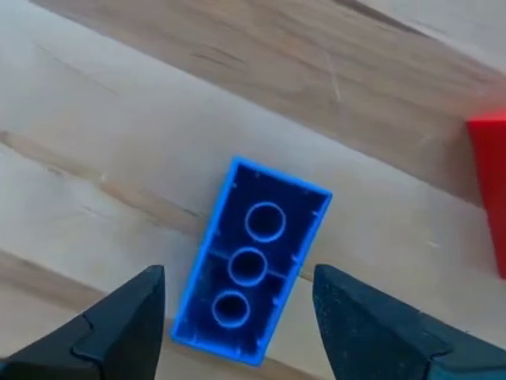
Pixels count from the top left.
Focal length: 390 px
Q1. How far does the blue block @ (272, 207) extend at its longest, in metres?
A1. 0.064 metres

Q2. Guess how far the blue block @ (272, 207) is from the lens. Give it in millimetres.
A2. 123 millimetres

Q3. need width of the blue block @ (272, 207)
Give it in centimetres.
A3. 3.3 centimetres

